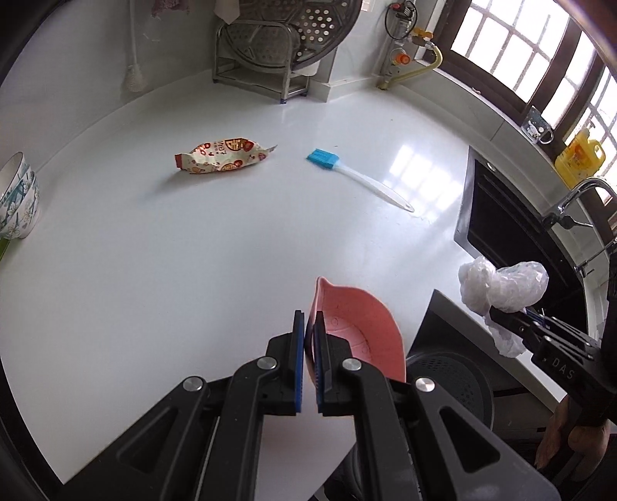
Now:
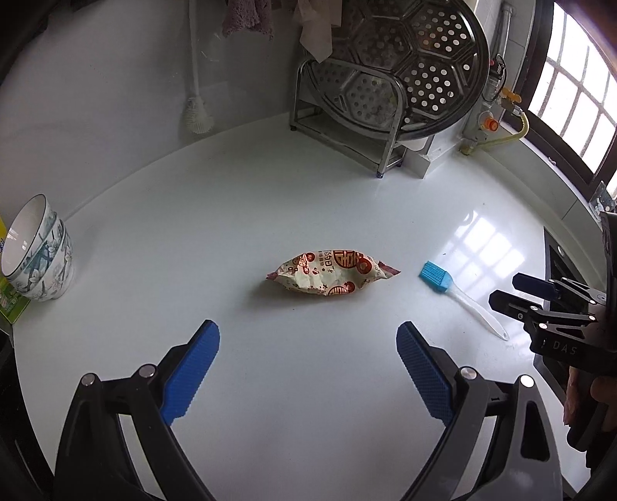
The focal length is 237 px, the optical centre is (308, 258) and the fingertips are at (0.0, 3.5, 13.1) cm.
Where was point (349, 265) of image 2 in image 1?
[238, 148]
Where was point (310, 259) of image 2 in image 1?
[207, 146]
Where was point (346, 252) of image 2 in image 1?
[235, 139]
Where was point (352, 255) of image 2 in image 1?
[240, 141]
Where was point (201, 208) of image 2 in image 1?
[137, 141]
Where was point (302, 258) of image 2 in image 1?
[200, 146]
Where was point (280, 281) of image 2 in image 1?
[185, 164]
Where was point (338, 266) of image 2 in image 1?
[229, 149]
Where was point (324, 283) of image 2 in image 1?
[217, 161]
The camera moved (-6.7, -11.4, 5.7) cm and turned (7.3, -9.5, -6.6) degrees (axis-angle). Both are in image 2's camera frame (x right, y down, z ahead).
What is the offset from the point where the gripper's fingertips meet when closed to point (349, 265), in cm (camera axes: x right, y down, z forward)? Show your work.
Match in image 1: (238, 148)
Lens distortion: too large to triangulate
Estimated depth: about 22.8 cm
Right of the camera = (x - centre x) * depth / focal length = (349 - 308) * 22.8 / 237 = 3.9 cm
Down from the camera = (y - centre y) * depth / focal length = (265 - 258) * 22.8 / 237 = 0.7 cm
Offset = (right, down, depth) - fingertips = (3.9, 0.7, 22.8) - (0.0, 3.5, 13.1) = (3.9, -2.8, 9.7) cm
Between the fingers? no
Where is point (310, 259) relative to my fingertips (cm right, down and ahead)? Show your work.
Match in image 1: (207, 146)
Lens distortion: too large to triangulate
Estimated depth: about 22.0 cm
Right of the camera = (x - centre x) * depth / focal length = (310 - 308) * 22.0 / 237 = 0.2 cm
Down from the camera = (y - centre y) * depth / focal length = (259 - 258) * 22.0 / 237 = 0.1 cm
Offset = (right, down, depth) - fingertips = (0.2, 0.1, 22.0) - (0.0, 3.5, 13.1) = (0.2, -3.4, 8.9) cm
Between the fingers? no
